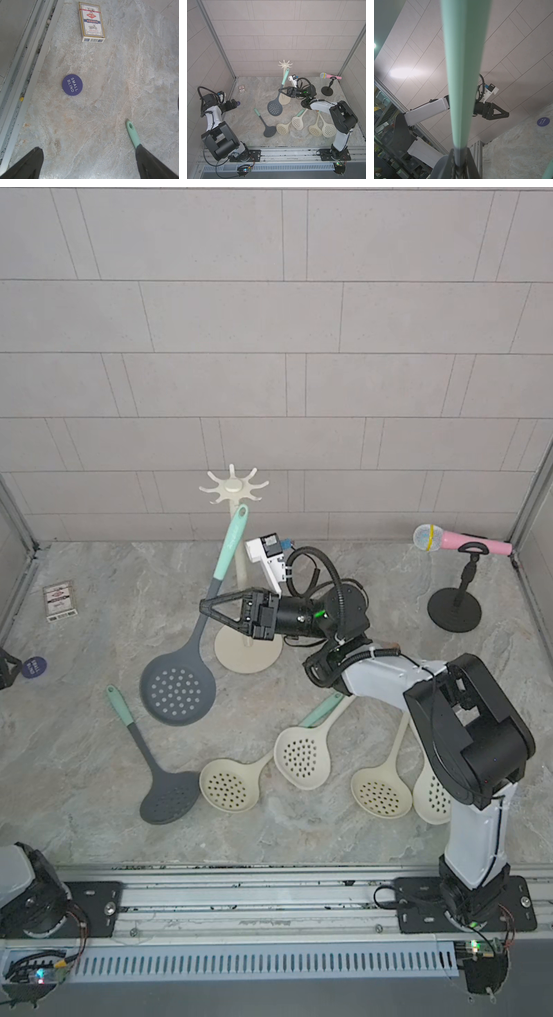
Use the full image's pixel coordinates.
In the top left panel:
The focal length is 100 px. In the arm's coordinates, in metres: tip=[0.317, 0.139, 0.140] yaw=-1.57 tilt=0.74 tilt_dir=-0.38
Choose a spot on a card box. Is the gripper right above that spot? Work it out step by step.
Card box: pixel (91, 21)
Going straight down, the gripper lands at: (70, 131)
Offset right in the picture ≈ 0.039 m
Offset up in the picture ≈ 0.249 m
Picture right, in the arm's axes = (cos(yaw), sin(yaw)) = (cos(-1.57), sin(-1.57)) = (0.001, -1.000)
Picture up, in the arm's axes = (-sin(yaw), cos(yaw)) = (1.000, 0.001)
Move = offset right × picture right + offset up × picture up = 0.039 × (0.001, -1.000) + 0.249 × (1.000, 0.001) = (0.249, -0.039) m
Goal = tip + move = (0.317, 0.139) + (0.249, -0.039) = (0.566, 0.100) m
Length of the move = √(0.249² + (-0.039)²) = 0.252 m
Lined up (within 0.02 m)? 0.252 ≥ 0.02, so no
